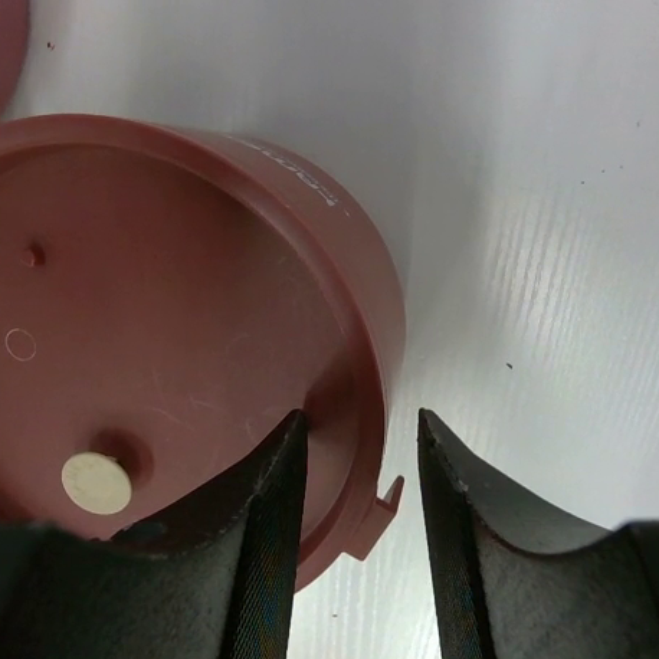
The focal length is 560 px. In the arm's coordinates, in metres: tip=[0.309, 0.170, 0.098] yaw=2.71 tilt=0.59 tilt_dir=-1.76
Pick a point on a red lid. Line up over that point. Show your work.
Red lid: pixel (137, 291)
Where the gripper would land: (359, 425)
Error right in the picture ~ -0.058 m
Error up in the picture ~ 0.035 m
Picture right, in the arm's axes = (cos(yaw), sin(yaw)) = (cos(2.71), sin(2.71)) = (-0.908, 0.418)
Picture up, in the arm's axes = (-sin(yaw), cos(yaw)) = (-0.418, -0.908)
Move = error right * picture right + error up * picture up = -0.058 * (-0.908, 0.418) + 0.035 * (-0.418, -0.908) = (0.038, -0.056) m
Goal = tip + move = (0.309, 0.170) + (0.038, -0.056) = (0.347, 0.114) m
Length of the move = sqrt(0.038**2 + (-0.056)**2) = 0.068 m
Lined up before moving (within 0.02 m)? 0.068 >= 0.02, so no
